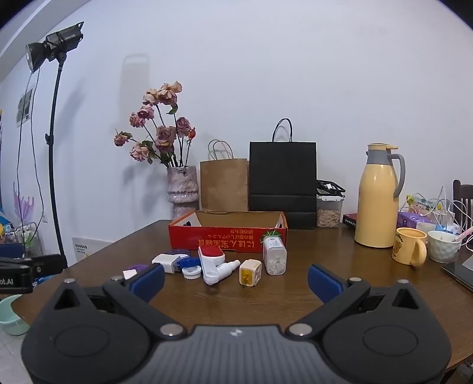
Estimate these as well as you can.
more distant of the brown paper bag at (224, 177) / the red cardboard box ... The brown paper bag
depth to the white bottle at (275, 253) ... 44.1 centimetres
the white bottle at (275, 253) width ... 5.1 centimetres
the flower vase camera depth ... 84.1 centimetres
